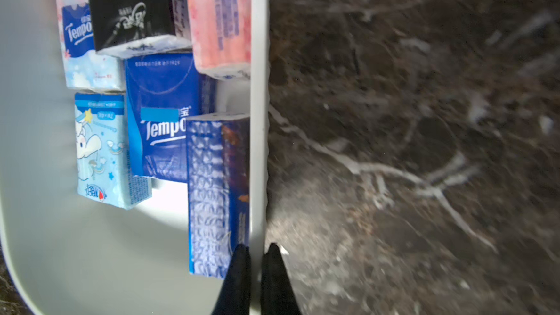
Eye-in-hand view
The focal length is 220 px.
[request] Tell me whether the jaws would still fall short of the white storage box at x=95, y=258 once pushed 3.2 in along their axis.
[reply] no
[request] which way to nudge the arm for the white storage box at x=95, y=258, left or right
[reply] left
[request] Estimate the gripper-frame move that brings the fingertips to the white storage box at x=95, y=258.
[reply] left by 4.7 in, down by 2.5 in, forward by 1.6 in
